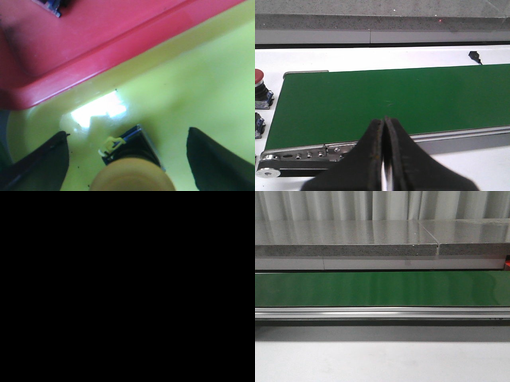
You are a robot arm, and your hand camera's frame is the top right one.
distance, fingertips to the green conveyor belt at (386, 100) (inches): 8.7
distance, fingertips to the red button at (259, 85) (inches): 12.6
